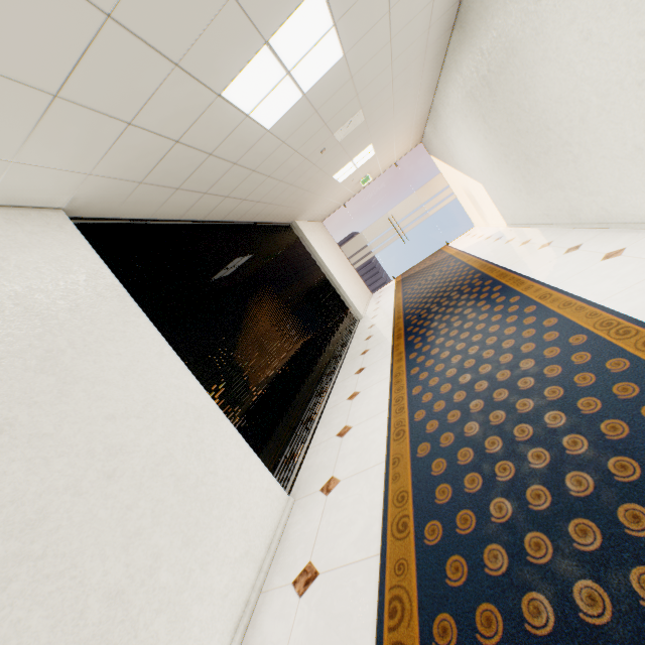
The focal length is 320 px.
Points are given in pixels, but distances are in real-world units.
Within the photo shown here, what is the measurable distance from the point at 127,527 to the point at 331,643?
1.17m

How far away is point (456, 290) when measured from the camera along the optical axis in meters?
5.20

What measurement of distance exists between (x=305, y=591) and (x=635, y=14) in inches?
159

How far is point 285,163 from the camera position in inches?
177

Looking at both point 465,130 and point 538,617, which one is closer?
point 538,617

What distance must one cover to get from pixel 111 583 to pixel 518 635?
1.74 metres

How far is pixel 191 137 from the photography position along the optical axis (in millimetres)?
2707

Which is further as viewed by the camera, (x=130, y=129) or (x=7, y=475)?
(x=130, y=129)

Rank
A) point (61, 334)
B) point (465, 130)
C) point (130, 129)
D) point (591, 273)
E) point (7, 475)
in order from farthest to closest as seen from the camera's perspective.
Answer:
1. point (465, 130)
2. point (591, 273)
3. point (130, 129)
4. point (61, 334)
5. point (7, 475)

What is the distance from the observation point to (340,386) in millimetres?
4707

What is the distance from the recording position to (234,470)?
8.10ft

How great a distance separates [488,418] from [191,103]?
3061 millimetres

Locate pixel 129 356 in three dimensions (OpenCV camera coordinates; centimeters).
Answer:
(-136, 24, 227)

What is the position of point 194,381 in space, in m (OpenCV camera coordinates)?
(-1.04, 0.48, 2.62)

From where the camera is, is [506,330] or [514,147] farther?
[514,147]

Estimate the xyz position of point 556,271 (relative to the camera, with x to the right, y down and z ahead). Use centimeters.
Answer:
(253, -55, 349)

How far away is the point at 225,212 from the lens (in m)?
4.64

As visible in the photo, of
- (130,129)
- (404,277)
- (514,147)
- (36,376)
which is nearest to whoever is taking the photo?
(36,376)

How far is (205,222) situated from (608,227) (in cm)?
493

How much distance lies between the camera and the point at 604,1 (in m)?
2.14

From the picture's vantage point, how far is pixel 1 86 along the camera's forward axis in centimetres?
151

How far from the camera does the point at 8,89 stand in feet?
5.04

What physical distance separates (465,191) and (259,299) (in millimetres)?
6799
